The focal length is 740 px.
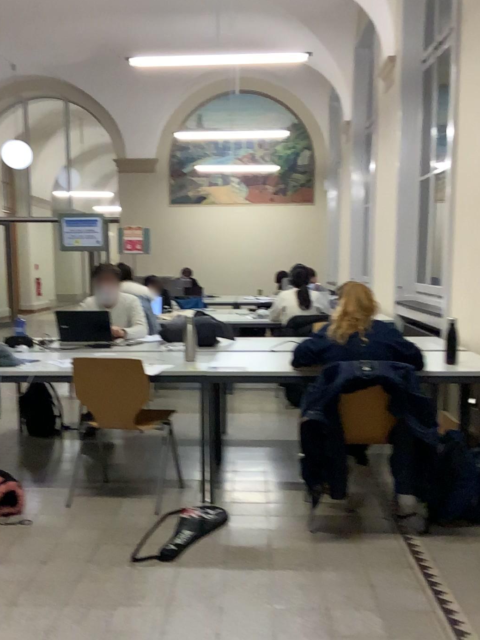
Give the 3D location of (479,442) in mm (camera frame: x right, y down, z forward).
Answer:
(1302, 670, 4028)

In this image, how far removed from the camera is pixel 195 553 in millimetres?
3183

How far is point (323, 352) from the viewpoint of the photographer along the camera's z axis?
12.0 feet

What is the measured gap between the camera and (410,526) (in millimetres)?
3514

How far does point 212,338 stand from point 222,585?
2163mm

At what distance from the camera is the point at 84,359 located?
3.84 meters

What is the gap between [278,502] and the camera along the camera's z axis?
3889mm

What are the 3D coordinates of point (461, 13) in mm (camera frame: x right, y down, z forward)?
(1421, -1964, 4856)

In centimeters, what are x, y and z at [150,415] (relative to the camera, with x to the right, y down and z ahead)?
(-52, 55, 419)

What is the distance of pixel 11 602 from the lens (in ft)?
8.90

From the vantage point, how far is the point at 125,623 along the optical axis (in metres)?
2.56

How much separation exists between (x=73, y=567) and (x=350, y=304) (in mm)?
1789

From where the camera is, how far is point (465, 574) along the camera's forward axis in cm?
301

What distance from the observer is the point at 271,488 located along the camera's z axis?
413 cm
